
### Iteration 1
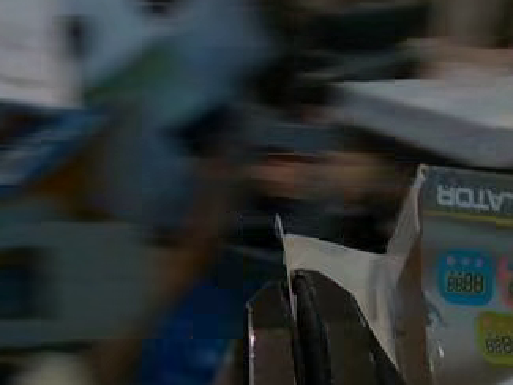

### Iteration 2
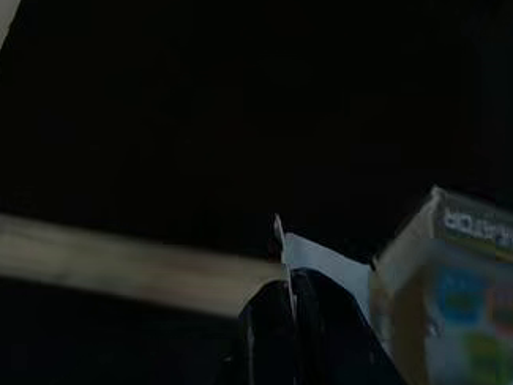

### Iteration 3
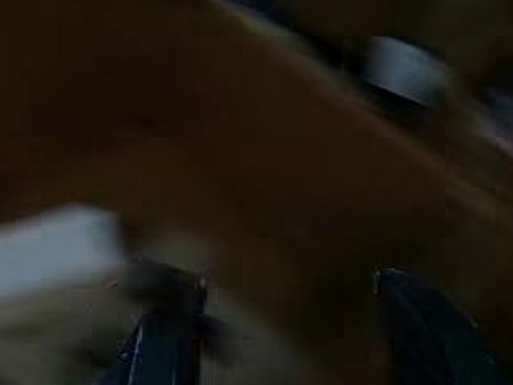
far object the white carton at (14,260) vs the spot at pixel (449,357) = The white carton at (14,260)
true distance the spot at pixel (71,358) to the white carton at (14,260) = 7.1 cm
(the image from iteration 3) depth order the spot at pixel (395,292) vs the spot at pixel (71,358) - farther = The spot at pixel (71,358)
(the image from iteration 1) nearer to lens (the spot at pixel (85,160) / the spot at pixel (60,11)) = The spot at pixel (85,160)
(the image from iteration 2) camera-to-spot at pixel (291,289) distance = 9.7 cm
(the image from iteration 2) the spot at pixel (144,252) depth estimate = 66.4 cm
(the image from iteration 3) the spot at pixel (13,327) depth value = 33.3 cm
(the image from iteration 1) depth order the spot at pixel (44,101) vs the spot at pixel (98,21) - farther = The spot at pixel (98,21)
